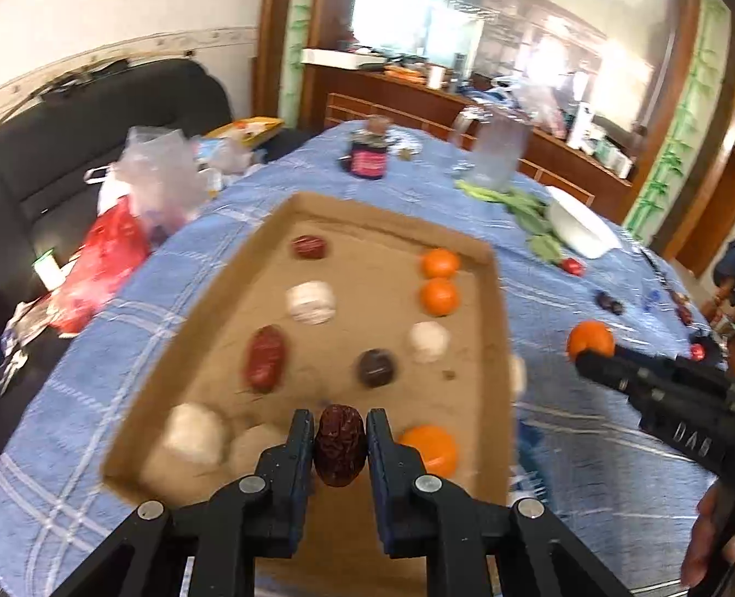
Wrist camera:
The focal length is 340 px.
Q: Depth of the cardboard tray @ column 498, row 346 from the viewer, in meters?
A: 0.241 m
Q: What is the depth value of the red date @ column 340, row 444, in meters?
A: 0.103 m
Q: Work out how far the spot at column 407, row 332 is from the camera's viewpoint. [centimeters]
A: 26.2 cm
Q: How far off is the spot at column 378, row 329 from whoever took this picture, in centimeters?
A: 25.7 cm
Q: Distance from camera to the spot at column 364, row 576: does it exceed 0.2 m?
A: no
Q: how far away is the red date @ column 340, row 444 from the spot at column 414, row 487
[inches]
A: 1.5 in
